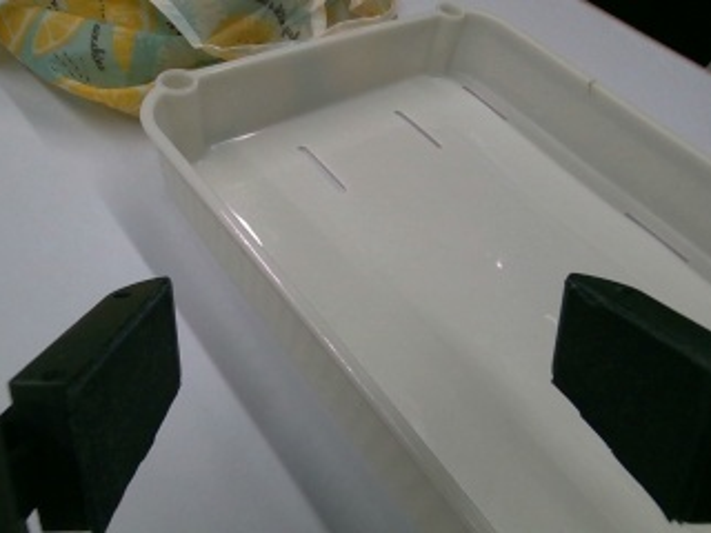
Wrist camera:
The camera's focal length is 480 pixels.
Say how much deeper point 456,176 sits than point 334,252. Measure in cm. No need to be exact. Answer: Approx. 4 centimeters.
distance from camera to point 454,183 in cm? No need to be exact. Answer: Approx. 24 centimeters.
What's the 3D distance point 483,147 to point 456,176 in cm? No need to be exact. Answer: Approx. 3 centimeters.
